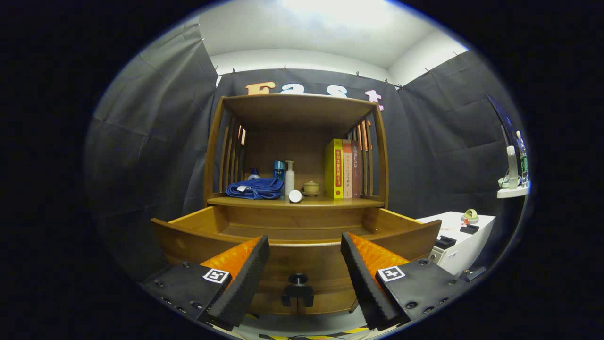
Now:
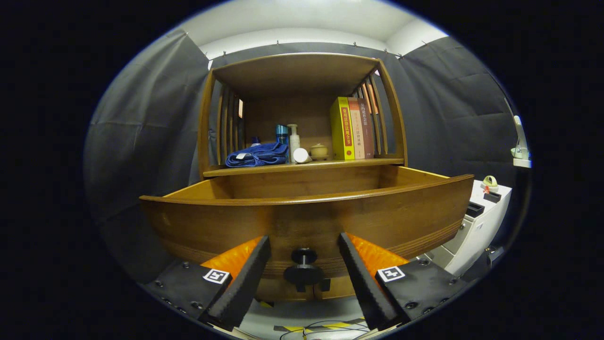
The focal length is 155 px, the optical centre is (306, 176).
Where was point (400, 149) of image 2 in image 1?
[383, 193]
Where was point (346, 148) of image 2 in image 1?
[336, 188]
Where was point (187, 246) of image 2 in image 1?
hidden
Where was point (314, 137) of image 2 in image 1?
[308, 174]
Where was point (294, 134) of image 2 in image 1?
[290, 170]
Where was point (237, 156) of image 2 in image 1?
[238, 187]
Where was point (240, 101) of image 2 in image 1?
[244, 130]
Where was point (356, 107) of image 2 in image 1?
[348, 150]
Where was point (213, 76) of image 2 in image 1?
[223, 105]
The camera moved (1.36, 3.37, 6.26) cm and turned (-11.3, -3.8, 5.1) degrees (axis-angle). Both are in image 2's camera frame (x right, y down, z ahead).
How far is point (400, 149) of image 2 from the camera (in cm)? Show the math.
Same point in image 1: (383, 193)
Lens distortion: too large to triangulate
Depth ≈ 35.8 cm
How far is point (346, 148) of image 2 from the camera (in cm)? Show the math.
Same point in image 1: (336, 188)
Lens distortion: small
Without the rotation = (336, 188) rotated by (11.3, 3.8, -5.1) degrees = (347, 154)
Parallax in y = 154 - 148 = 6 px, too small to triangulate
Depth ≈ 53.9 cm
